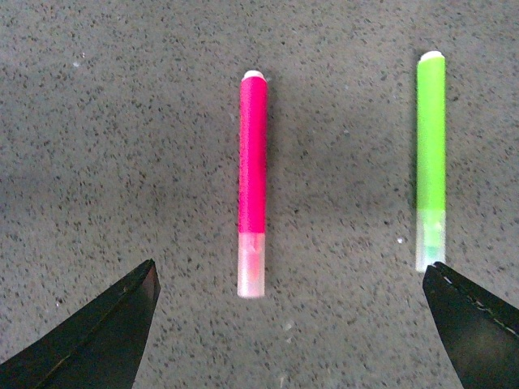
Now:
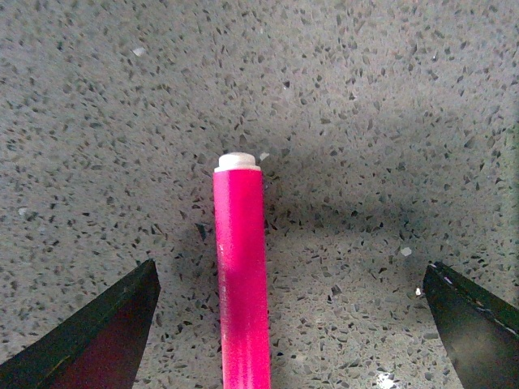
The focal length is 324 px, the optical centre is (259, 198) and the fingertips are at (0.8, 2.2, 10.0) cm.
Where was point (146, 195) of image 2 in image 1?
[202, 96]
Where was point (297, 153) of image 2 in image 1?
[286, 78]
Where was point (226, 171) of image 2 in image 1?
[248, 78]
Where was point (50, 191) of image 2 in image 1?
[150, 92]
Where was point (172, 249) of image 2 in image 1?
[215, 126]
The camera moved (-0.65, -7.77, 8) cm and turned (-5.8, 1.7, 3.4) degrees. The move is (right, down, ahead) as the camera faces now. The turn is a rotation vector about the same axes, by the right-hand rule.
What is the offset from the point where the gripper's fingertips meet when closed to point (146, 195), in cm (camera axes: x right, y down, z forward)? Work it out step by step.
In image 1: (202, 96)
Lens distortion: small
With the camera's turn undone = (202, 96) rotated by (5.8, -1.7, -3.4) degrees = (182, 62)
Parallax in y = 62 - 195 = -133 px
Pixels from centre = 62 - 198 = -136 px
Depth = (focal length * move down - pixels from centre * move ahead) / parallax = (324 * (-7.77) - (-136) * 8) / (-133) = (-2517.48 - (-1088)) / (-133) = -1429.48 / (-133) = 10.7 cm
Right of the camera = (x - centre x) * depth / focal length = (146 - 259) * 10.7 / 324 = -3.7 cm
Down from the camera = (y - centre y) * depth / focal length = (195 - 198) * 10.7 / 324 = -0.1 cm
From the fingertips = (right, down, depth) - fingertips = (-3.7, -0.1, 10.7) - (0.8, 2.2, 10.0) = (-4.5, -2.3, 0.7) cm
Between the fingers? no
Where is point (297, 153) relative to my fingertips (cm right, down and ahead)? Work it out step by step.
In image 1: (286, 78)
Lens distortion: small
With the camera's turn undone = (286, 78) rotated by (5.8, -1.7, -3.4) degrees = (269, 38)
Parallax in y = 38 - 153 = -115 px
Pixels from centre = 38 - 198 = -160 px
Depth = (focal length * move down - pixels from centre * move ahead) / parallax = (324 * (-7.77) - (-160) * 8) / (-115) = (-2517.48 - (-1280)) / (-115) = -1237.48 / (-115) = 10.8 cm
Right of the camera = (x - centre x) * depth / focal length = (297 - 259) * 10.8 / 324 = 1.3 cm
Down from the camera = (y - centre y) * depth / focal length = (153 - 198) * 10.8 / 324 = -1.5 cm
From the fingertips = (right, down, depth) - fingertips = (1.3, -1.5, 10.8) - (0.8, 2.2, 10.0) = (0.5, -3.7, 0.8) cm
Between the fingers? no
